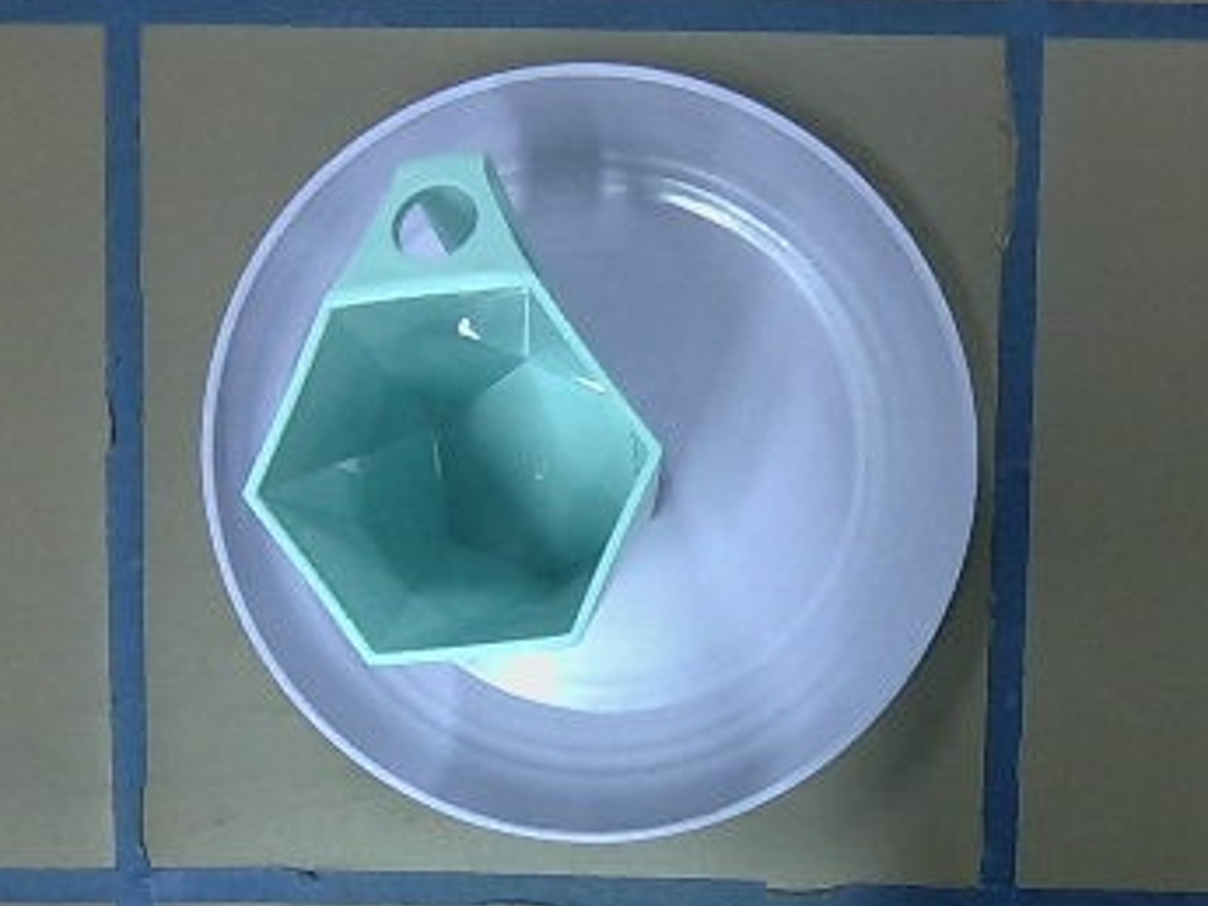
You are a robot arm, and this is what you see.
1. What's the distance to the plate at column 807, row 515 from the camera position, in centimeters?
about 44.2 centimeters
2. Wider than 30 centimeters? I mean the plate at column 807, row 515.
nope
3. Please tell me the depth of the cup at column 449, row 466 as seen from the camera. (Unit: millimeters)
about 442 millimeters
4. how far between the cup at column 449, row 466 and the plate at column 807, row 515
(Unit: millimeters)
about 98 millimeters
